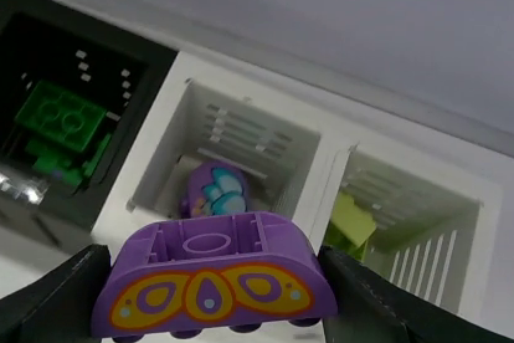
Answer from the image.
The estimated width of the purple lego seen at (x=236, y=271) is 5 cm.
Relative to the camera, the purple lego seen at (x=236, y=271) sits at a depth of 12 cm.
